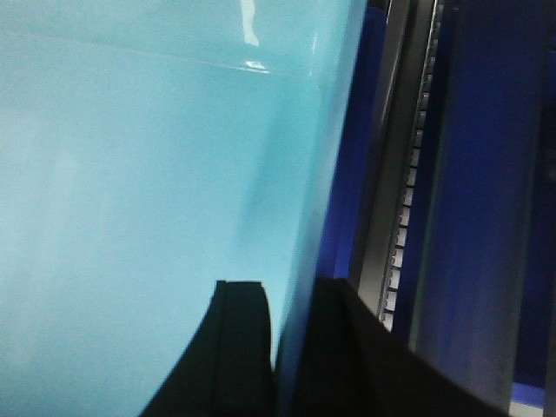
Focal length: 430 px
camera-to-point <226, 321> distance (inches) = 3.7
the pale blue bin at pixel <130, 173> distance from lens (inches) = 8.2
nearer to lens (point <384, 384> / point <475, 25>) = point <384, 384>
point <507, 259> depth (from camera) (inches) = 7.2
